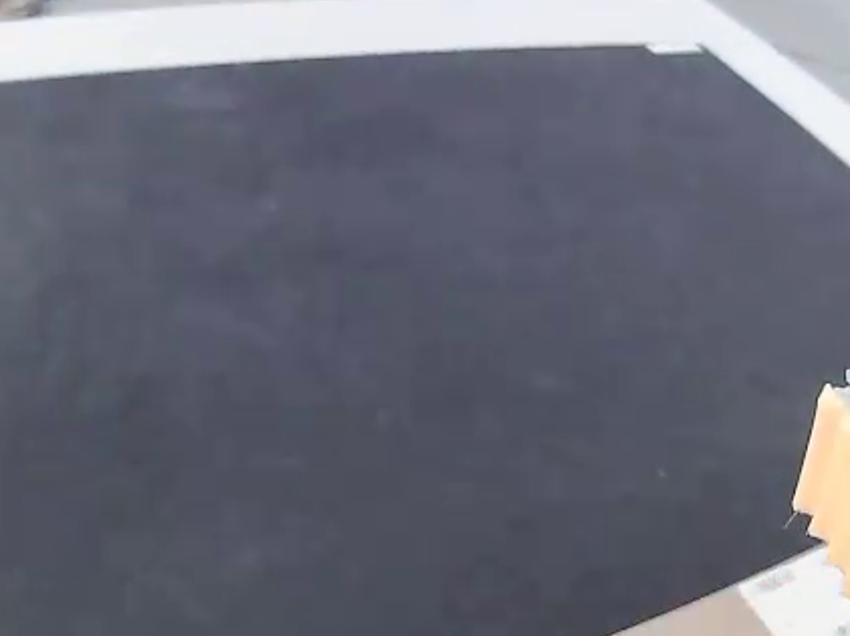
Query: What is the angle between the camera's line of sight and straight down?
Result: 54 deg
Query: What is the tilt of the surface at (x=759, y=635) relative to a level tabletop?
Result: 3 deg
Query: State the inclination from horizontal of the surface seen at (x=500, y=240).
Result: 0 deg
